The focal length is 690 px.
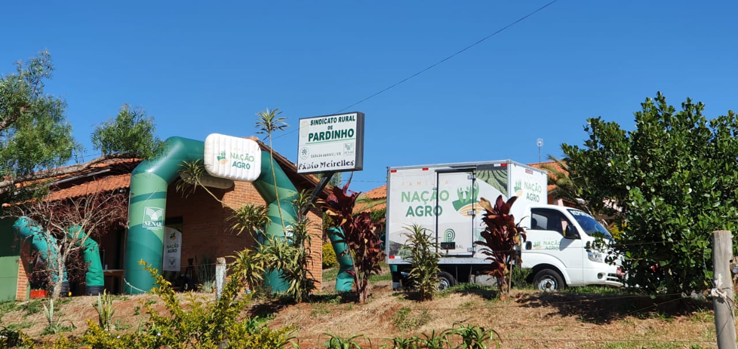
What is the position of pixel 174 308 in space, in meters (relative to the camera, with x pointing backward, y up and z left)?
(-7.22, -1.41, 2.03)

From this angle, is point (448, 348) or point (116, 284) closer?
point (448, 348)

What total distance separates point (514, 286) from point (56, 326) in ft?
30.3

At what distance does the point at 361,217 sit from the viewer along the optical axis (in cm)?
1305

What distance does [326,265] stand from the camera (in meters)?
31.9

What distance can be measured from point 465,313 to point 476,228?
3995 millimetres

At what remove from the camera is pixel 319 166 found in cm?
1758

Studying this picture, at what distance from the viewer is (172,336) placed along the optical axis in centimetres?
698

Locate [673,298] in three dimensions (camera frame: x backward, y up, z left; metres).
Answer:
(-10.23, -1.84, -4.51)

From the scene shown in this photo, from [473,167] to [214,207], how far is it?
9508mm

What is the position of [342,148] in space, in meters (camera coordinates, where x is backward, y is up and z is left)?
(-17.22, 0.65, 0.65)

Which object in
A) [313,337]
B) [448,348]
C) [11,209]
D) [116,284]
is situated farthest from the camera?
[116,284]

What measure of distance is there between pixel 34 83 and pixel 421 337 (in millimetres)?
7065

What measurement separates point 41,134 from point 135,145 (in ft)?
6.31

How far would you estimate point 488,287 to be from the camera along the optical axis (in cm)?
1328

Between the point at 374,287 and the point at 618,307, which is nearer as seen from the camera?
the point at 618,307

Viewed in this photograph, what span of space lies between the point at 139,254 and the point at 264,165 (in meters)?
4.31

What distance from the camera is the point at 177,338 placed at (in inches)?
277

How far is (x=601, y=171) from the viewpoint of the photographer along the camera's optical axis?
10.8 metres

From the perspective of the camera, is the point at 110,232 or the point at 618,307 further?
the point at 110,232

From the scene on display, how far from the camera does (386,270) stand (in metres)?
29.5

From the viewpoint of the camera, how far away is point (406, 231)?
1625 centimetres

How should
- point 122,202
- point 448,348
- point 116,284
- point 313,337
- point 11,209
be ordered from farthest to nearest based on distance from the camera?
point 116,284, point 122,202, point 11,209, point 313,337, point 448,348
